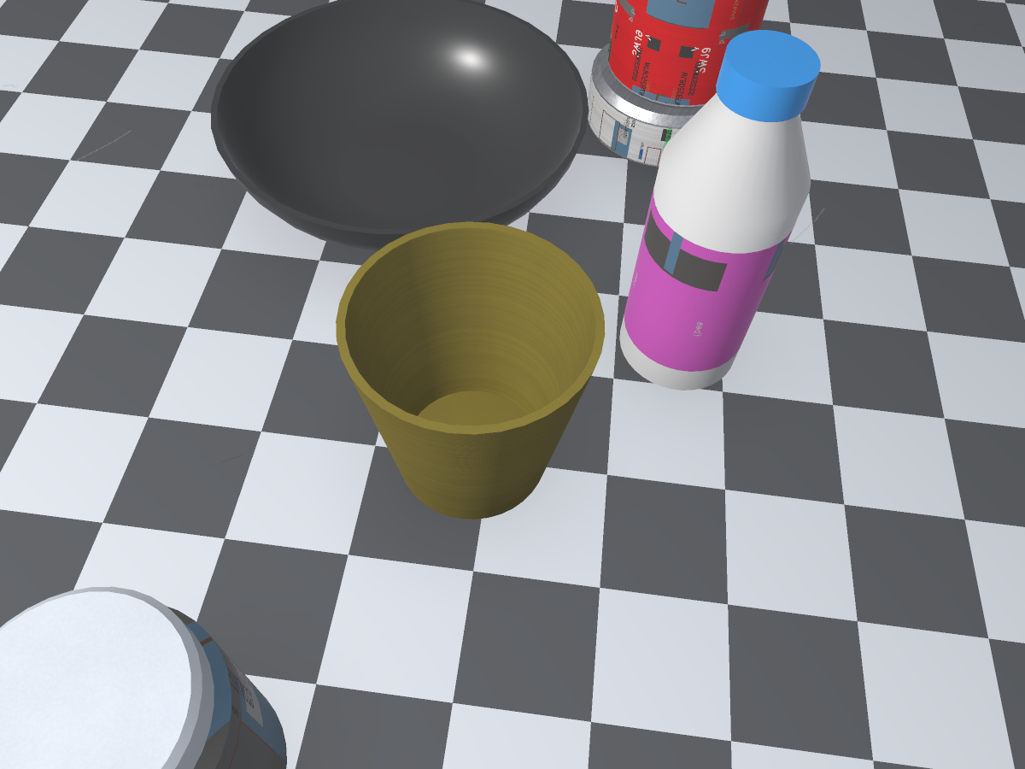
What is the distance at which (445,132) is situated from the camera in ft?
1.500

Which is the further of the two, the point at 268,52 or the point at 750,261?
the point at 268,52

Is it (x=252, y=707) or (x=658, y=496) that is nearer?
(x=252, y=707)

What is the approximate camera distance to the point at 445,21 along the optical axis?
0.459 m

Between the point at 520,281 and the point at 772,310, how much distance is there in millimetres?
151

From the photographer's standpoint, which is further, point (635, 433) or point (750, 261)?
point (635, 433)

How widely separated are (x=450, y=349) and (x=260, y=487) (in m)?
0.096

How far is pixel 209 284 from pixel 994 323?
0.380m

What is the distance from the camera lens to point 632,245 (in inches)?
16.54

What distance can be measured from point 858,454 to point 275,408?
25.3 cm

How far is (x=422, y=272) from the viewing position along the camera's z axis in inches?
12.08

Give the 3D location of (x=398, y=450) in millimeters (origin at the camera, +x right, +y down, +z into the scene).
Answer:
(-40, 23, 288)

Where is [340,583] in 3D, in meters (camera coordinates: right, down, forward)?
(-0.066, 0.076, 0.316)

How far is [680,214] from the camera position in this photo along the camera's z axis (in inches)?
11.59

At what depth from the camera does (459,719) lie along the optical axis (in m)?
0.290

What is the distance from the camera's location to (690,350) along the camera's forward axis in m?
0.347

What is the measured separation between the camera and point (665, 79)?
1.346 ft
